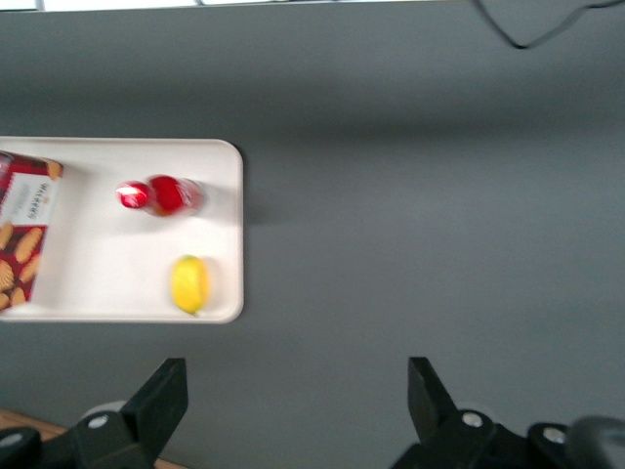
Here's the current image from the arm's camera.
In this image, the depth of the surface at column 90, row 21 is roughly 21.0 inches.
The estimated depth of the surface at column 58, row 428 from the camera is 22.1 inches.
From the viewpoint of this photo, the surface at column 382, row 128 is 22.0 inches away.
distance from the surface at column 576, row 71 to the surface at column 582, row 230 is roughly 9.5 inches
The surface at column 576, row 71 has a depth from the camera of 22.2 inches.
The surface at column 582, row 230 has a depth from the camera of 22.7 inches.
